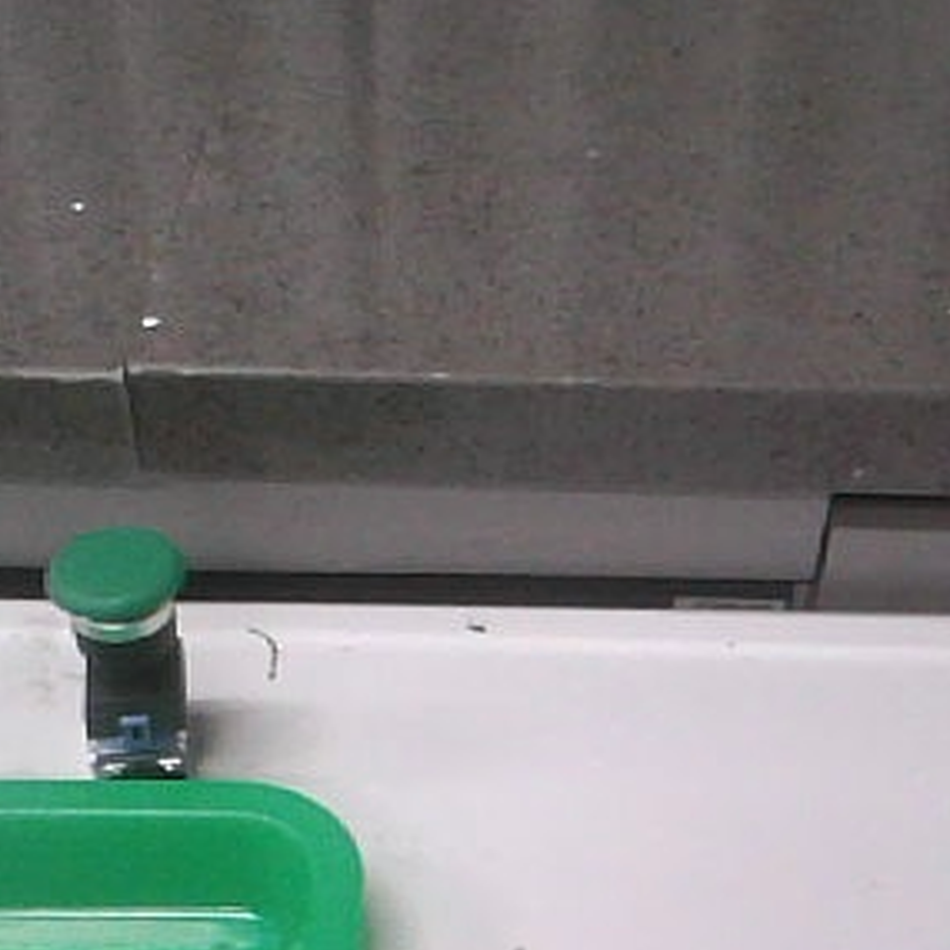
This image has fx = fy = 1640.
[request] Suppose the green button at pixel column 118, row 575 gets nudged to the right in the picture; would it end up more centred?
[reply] Yes
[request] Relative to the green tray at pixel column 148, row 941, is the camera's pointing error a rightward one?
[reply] Yes
